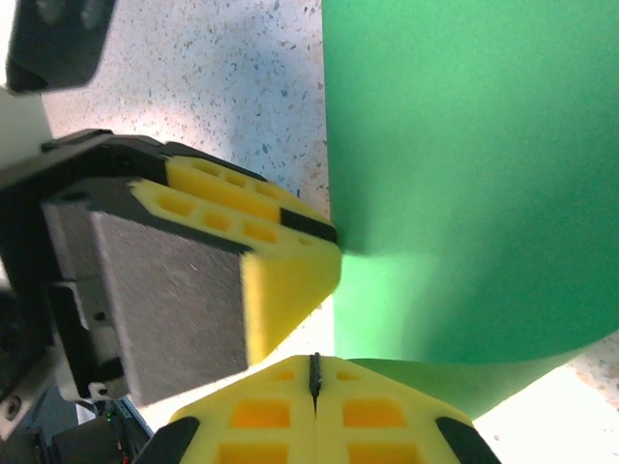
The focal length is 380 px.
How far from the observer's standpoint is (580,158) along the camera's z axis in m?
0.086

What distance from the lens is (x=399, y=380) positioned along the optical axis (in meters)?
0.132

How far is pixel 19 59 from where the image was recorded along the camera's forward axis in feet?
0.264

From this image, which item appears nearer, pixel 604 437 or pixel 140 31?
pixel 604 437

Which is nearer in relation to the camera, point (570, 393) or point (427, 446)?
point (427, 446)

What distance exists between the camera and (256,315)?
0.095 m

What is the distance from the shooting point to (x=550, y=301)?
95 millimetres

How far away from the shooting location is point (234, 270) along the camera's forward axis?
0.089m

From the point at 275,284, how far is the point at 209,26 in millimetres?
160

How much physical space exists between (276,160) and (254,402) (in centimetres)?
11.7

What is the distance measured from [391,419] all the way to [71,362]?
87 mm

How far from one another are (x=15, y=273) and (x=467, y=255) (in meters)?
0.114

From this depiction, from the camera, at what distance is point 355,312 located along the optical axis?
14.5 centimetres

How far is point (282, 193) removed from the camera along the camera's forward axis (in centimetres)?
14.0

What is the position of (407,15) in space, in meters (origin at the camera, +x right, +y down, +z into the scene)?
(0.029, -0.066, 0.113)

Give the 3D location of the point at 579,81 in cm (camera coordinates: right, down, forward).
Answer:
(6.1, -3.5, 8.5)

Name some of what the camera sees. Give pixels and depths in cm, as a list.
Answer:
- paper [464, 175]: 10.7 cm

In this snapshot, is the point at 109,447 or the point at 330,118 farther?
the point at 109,447
